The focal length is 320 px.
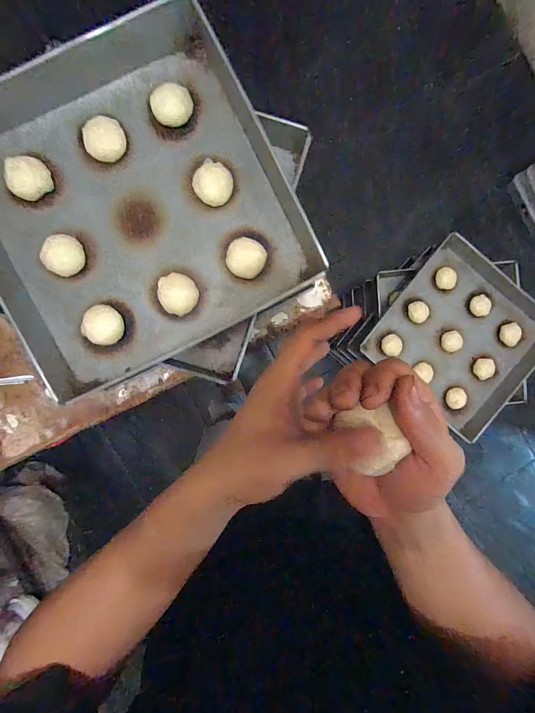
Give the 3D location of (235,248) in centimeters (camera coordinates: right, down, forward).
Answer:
(-4.6, -15.7, 47.3)

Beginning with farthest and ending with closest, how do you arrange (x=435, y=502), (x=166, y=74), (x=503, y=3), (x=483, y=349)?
(x=503, y=3)
(x=483, y=349)
(x=166, y=74)
(x=435, y=502)

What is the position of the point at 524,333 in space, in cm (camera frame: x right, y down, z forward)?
(73.3, -6.6, 92.3)

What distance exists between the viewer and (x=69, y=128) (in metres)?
0.468

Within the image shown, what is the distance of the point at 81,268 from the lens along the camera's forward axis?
481mm

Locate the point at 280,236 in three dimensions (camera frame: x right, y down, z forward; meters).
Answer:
(0.019, -0.180, 0.485)

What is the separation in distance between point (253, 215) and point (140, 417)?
427 millimetres

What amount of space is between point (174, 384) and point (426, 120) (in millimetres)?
1737

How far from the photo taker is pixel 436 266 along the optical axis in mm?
902

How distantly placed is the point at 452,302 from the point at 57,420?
1016 mm

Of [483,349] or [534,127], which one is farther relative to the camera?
[534,127]

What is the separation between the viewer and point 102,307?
477mm

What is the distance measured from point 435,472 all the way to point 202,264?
41.3cm

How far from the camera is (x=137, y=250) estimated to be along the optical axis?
49.5 centimetres

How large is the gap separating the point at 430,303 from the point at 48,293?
35.77 inches

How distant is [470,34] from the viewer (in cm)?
137.1

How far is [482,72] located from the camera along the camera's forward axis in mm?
1405

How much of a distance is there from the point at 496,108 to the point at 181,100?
1672mm

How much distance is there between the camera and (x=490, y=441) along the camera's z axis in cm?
153.6

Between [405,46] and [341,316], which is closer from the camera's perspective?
[341,316]

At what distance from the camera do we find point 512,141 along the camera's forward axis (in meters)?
1.476

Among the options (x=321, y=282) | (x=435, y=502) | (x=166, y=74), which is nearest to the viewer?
(x=435, y=502)

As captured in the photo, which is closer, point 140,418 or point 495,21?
point 140,418
